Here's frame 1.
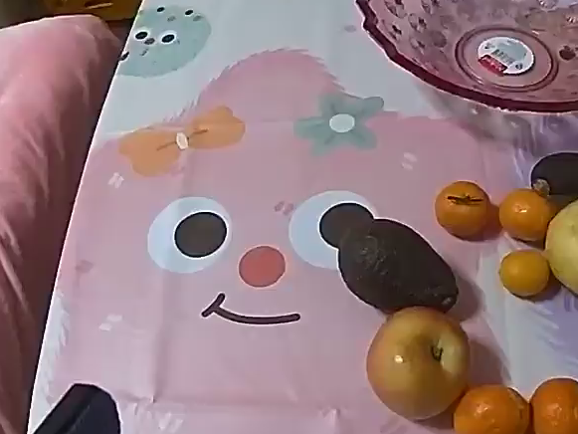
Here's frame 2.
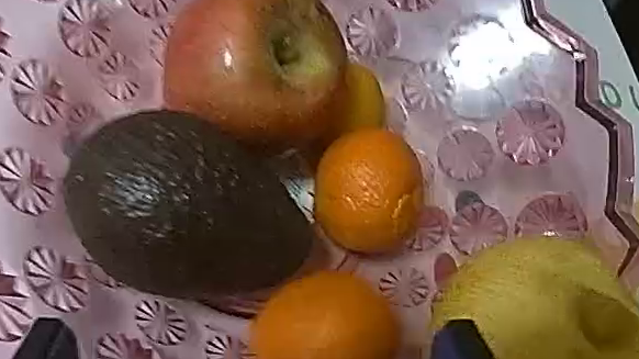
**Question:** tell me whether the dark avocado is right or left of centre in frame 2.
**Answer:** Left

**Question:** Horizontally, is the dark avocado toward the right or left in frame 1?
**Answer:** Right

